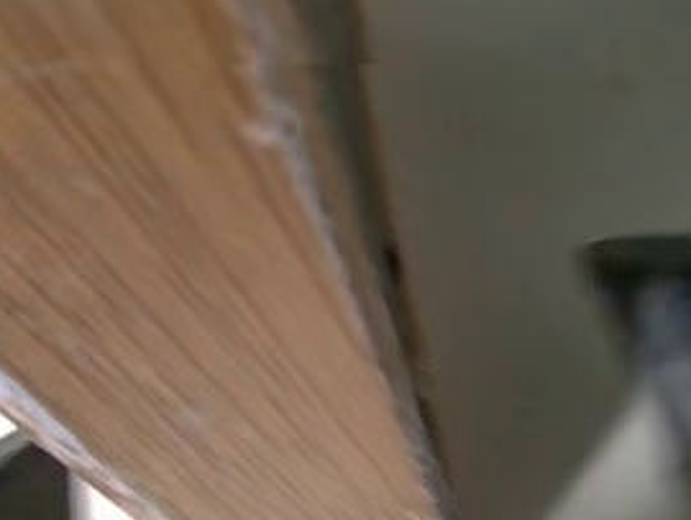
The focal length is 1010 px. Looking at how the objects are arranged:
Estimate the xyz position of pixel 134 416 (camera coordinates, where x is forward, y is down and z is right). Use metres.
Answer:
(0.074, 0.012, -0.016)

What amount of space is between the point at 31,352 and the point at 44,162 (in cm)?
1.5

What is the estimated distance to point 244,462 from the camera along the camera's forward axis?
0.082 metres

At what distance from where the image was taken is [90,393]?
0.071 m

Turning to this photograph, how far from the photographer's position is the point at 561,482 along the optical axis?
0.383 ft

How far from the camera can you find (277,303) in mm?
64

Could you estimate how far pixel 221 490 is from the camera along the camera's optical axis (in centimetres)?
8.7

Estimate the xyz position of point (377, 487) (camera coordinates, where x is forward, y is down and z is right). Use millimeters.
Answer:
(88, 20, 3)

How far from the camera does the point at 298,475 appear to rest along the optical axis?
8.5 centimetres

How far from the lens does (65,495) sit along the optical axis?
93 mm

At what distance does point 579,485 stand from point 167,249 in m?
0.071

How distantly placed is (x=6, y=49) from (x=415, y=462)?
4.9 centimetres

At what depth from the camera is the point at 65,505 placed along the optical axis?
92 millimetres

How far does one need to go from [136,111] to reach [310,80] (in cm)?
1.0

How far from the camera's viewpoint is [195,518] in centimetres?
9.2

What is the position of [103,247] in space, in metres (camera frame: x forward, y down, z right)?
(0.060, -0.001, -0.015)
